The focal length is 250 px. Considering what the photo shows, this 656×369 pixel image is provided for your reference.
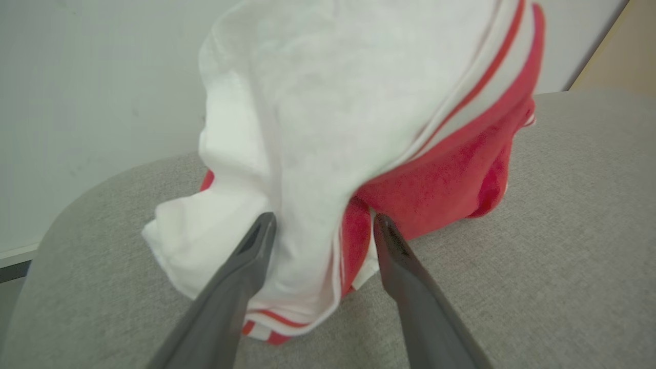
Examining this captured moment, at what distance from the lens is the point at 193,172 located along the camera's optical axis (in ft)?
0.591

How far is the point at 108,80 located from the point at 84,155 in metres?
0.129

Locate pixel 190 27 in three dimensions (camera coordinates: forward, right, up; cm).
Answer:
(31.9, -17.9, 23.3)

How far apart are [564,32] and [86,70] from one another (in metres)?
0.963

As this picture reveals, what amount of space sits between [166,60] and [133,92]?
0.066m

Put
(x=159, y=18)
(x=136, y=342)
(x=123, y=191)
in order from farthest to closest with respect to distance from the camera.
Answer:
(x=159, y=18) → (x=123, y=191) → (x=136, y=342)

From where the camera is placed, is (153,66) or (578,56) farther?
(578,56)

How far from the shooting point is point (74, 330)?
110mm

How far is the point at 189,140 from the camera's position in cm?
42.1

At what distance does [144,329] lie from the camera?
4.28 inches

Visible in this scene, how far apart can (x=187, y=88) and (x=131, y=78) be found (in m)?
0.069

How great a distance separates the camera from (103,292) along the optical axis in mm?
121

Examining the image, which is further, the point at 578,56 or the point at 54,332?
the point at 578,56

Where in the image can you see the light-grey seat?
(564,231)

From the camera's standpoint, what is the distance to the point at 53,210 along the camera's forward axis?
1.307 ft

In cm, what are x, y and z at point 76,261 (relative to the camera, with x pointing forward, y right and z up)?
(13.7, -14.3, -3.3)

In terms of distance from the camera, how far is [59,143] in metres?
0.342

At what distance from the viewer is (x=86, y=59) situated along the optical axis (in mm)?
296
